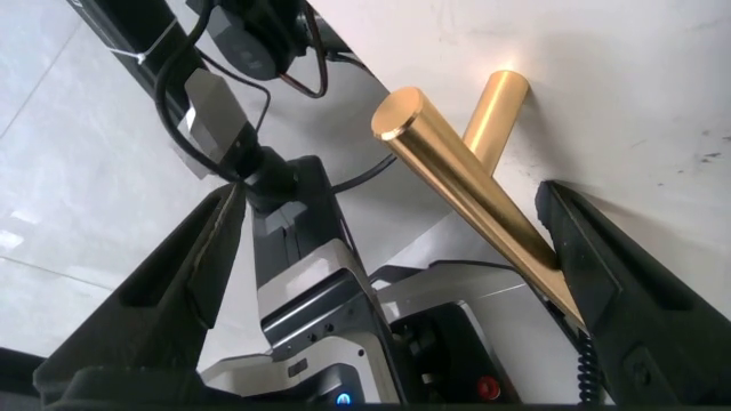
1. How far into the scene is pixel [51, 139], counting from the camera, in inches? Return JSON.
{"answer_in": 23.9}
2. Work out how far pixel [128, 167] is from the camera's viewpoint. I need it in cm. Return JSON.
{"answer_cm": 66.4}
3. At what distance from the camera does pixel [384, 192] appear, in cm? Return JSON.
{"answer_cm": 86.5}
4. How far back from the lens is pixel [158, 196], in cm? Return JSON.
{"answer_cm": 71.6}
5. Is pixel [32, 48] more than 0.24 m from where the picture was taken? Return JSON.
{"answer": true}
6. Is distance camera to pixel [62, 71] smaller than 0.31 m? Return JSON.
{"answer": false}
